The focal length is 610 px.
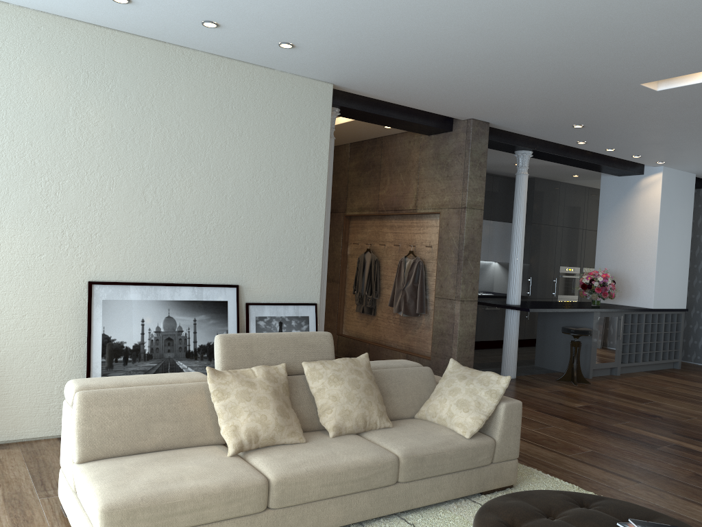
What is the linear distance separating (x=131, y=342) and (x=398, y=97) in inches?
131

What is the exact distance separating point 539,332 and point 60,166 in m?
6.75

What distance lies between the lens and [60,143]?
4.31 meters

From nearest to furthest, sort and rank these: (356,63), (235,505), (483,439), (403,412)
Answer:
(235,505) → (483,439) → (403,412) → (356,63)

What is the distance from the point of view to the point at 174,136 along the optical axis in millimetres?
4766

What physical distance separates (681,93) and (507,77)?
153 centimetres

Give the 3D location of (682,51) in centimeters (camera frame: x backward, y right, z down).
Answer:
(-419, 228, -146)

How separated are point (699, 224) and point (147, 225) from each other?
9109 millimetres

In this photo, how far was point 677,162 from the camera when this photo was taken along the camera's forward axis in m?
8.38

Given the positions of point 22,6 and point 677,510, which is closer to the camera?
point 677,510

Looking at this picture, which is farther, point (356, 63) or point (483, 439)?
point (356, 63)

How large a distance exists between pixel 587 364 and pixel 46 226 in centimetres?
673

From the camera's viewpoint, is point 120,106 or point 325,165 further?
point 325,165

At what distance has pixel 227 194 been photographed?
16.5 feet

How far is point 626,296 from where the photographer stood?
359 inches

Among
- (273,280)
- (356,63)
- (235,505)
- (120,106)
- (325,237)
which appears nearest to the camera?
(235,505)

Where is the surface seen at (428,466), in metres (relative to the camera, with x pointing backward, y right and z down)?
(-3.45, 0.44, 1.15)

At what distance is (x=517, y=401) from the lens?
3.90m

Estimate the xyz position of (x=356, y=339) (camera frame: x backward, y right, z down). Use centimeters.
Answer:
(-819, 8, 102)

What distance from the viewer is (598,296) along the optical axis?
8493 millimetres

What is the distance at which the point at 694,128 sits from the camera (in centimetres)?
639

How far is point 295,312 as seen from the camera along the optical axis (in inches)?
213

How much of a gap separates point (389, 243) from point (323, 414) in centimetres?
446
